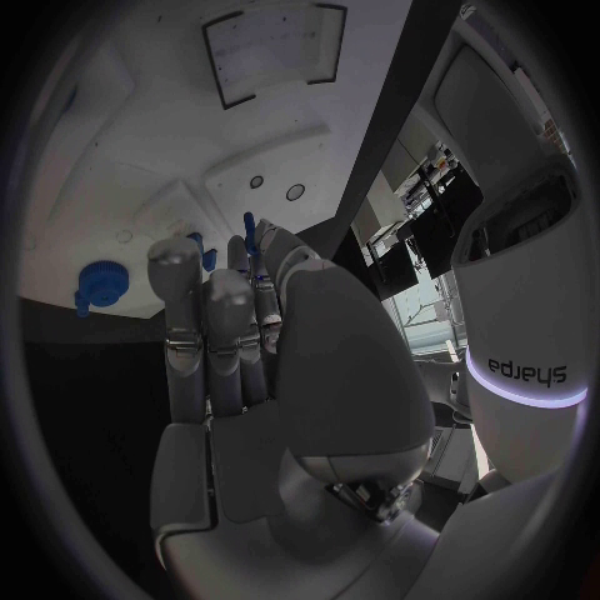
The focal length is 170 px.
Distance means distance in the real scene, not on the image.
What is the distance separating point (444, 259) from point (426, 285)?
242.7 cm

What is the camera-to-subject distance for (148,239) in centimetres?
12.1

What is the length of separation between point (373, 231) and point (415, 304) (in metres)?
2.511

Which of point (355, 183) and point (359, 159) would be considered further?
point (355, 183)

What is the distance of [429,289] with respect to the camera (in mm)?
2604

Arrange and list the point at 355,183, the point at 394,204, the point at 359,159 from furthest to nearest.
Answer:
the point at 394,204 → the point at 355,183 → the point at 359,159

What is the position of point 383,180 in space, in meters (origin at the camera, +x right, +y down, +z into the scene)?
(0.797, -0.874, 1.276)

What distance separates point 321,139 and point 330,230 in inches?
8.88

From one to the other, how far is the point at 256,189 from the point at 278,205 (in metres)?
0.040

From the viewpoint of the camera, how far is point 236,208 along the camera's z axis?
153 millimetres

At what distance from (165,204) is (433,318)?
3956 millimetres

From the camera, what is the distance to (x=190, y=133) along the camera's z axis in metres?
0.075

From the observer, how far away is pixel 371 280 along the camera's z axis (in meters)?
1.403

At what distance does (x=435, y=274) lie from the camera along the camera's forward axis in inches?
34.47

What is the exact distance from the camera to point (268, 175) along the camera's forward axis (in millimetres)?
135

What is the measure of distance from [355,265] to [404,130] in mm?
936

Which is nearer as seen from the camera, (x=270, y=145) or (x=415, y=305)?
(x=270, y=145)

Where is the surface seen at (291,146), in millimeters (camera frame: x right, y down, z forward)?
(-3, -101, 117)

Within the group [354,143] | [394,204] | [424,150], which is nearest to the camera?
[354,143]

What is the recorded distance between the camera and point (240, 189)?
0.135 m

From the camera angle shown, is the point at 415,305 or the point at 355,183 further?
the point at 415,305

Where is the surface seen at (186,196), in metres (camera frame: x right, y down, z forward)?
(-0.090, -0.068, 0.111)

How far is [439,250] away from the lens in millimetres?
806
